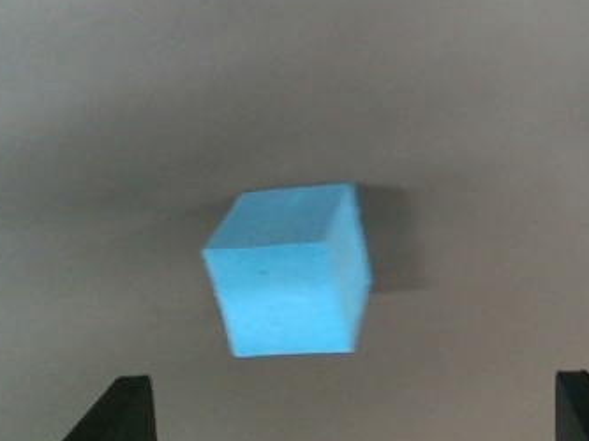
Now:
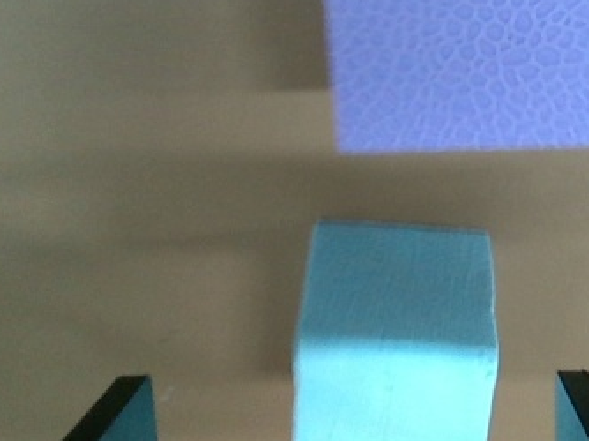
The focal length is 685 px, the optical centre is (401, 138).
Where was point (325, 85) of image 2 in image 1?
out of view
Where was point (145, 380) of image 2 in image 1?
on the gripper
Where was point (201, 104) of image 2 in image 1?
out of view
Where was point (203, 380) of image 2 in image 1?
out of view
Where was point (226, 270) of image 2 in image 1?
out of view
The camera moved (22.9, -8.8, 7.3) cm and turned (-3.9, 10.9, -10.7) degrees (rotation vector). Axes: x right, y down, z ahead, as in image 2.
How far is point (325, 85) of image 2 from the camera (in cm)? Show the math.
In image 1: out of view, so can't triangulate
Depth by eye ~ 21.9 cm
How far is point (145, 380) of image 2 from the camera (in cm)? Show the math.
In image 1: it moves with the camera, so can't triangulate
Depth by eye ~ 14.4 cm
